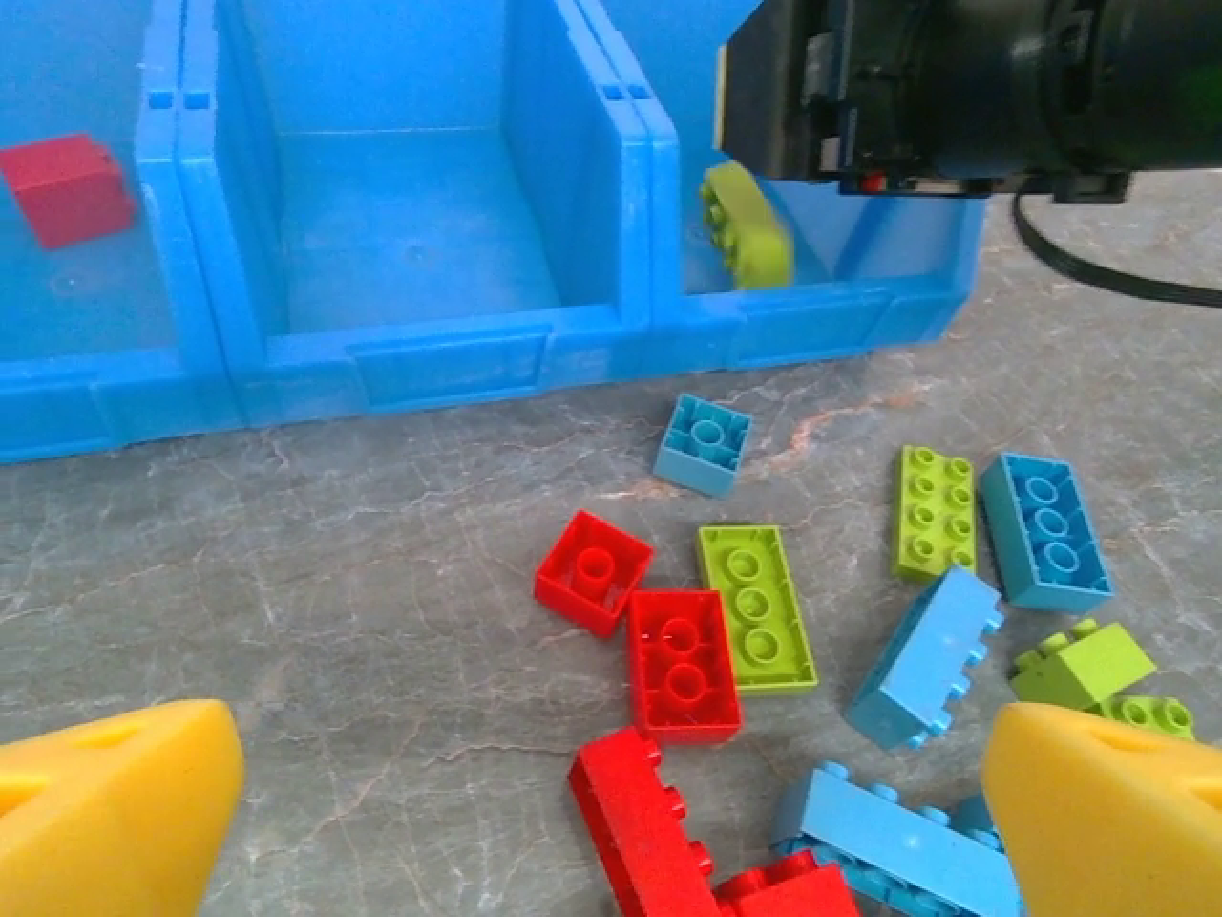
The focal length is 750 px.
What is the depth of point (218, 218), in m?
0.232
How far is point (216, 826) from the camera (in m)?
0.090
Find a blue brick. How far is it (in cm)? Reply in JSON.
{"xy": [1045, 545], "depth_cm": 29.7}
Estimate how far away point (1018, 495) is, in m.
0.318
